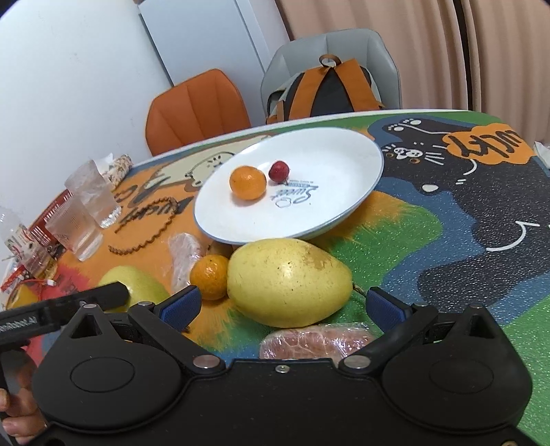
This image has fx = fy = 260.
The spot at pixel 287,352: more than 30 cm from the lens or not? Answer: Nope
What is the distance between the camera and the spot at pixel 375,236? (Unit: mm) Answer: Close to 212 mm.
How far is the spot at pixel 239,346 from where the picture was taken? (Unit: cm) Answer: It's about 17.6 cm away.
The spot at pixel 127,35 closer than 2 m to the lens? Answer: Yep
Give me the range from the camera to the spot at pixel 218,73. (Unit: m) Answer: The camera is 0.947 m from the spot at pixel 218,73.
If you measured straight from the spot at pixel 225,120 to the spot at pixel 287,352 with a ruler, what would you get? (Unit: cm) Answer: Straight line: 105.7 cm.
